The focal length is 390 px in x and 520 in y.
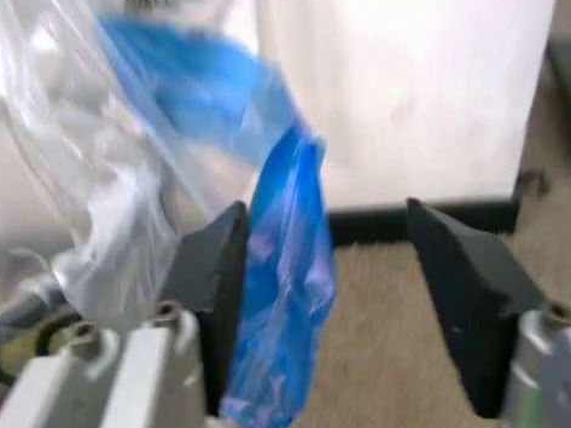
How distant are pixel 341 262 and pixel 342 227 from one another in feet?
0.126

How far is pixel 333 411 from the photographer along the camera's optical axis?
1.355 feet

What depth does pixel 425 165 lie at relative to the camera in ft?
1.772

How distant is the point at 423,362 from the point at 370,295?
0.324 feet

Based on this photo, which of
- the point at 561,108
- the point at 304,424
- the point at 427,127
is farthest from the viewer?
the point at 561,108

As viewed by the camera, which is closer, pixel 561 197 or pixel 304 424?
pixel 304 424

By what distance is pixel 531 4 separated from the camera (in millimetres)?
459

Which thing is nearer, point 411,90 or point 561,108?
point 411,90

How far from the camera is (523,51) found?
481 mm

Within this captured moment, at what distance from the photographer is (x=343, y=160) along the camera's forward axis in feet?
1.756

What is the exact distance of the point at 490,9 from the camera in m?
0.460

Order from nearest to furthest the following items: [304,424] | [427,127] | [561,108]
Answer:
[304,424] < [427,127] < [561,108]

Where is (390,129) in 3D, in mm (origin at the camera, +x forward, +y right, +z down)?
(518, 138, -82)

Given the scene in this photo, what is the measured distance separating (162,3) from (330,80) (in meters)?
0.204

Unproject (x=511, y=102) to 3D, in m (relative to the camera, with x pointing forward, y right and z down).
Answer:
(0.506, 0.292, -0.108)

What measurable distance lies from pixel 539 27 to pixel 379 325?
13.02 inches

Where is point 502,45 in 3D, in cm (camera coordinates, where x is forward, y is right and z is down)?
(47.7, 26.4, -15.3)

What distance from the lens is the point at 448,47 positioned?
1.566 feet

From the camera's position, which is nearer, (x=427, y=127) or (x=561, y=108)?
(x=427, y=127)

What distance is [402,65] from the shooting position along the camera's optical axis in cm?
48.5

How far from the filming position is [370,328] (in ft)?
1.599

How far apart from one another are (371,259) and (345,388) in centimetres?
17.6

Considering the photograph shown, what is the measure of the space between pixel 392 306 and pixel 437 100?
20.6cm
